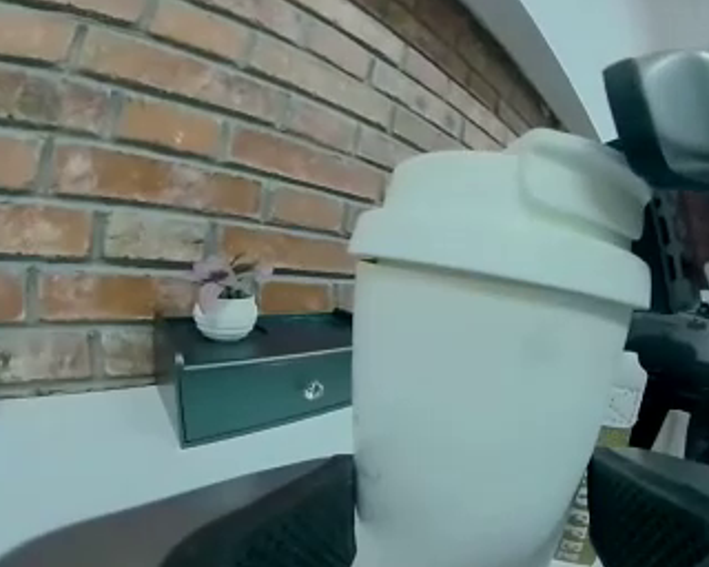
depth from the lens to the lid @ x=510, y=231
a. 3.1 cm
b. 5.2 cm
b. 5.2 cm
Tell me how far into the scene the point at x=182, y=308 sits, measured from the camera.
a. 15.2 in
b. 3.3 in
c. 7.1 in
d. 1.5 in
a. 15.2 in
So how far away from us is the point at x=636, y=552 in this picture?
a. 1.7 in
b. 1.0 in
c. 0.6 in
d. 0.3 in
a. 1.7 in
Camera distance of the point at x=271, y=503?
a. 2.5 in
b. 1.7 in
a. 2.5 in
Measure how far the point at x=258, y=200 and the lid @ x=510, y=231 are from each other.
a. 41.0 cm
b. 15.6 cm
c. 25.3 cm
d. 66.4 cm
a. 41.0 cm
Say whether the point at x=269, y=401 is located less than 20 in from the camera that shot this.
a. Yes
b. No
a. Yes
